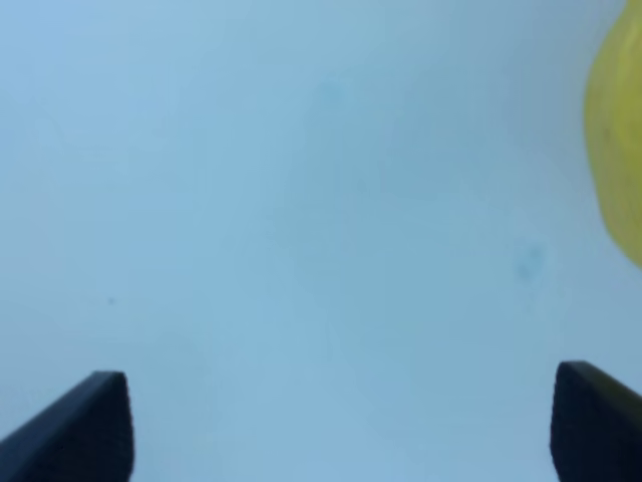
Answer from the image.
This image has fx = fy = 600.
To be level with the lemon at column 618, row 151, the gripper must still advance 10 centimeters.
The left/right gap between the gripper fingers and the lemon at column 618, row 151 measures 10 centimeters to the right.
